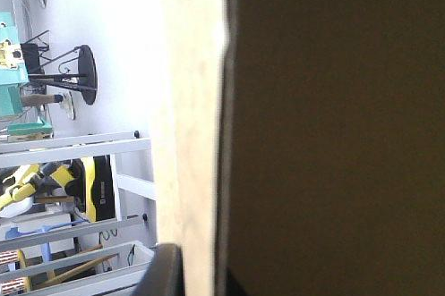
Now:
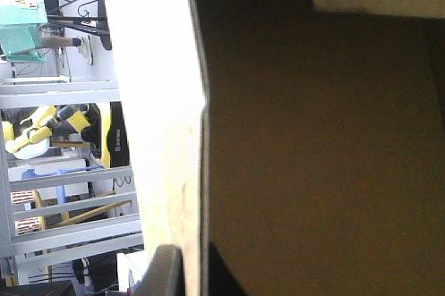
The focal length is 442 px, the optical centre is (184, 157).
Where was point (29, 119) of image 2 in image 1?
[12, 177]
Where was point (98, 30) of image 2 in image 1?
[79, 86]
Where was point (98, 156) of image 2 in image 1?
[83, 210]
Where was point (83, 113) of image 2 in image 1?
[67, 167]
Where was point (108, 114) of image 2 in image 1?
[92, 168]
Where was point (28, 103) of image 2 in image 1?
[10, 162]
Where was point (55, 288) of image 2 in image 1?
out of view
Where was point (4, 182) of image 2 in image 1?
out of view
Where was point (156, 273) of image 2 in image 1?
on the gripper
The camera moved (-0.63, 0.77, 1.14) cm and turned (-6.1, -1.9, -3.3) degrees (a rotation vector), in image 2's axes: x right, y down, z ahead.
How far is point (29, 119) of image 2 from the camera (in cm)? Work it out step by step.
In image 1: (12, 177)
Lens distortion: small
Corrected for the turn = (12, 177) rotated by (6.1, 1.9, 3.3) degrees = (29, 121)
Shift in y = 121 - 119 = 2 px, too small to triangulate
Depth ≈ 238.7 cm
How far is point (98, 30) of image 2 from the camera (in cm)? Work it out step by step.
In image 1: (79, 86)
Lens distortion: small
Corrected for the turn = (79, 86) rotated by (6.1, 1.9, 3.3) degrees = (98, 32)
Shift in y = 32 - 30 = 2 px, too small to triangulate
Depth ≈ 282.6 cm
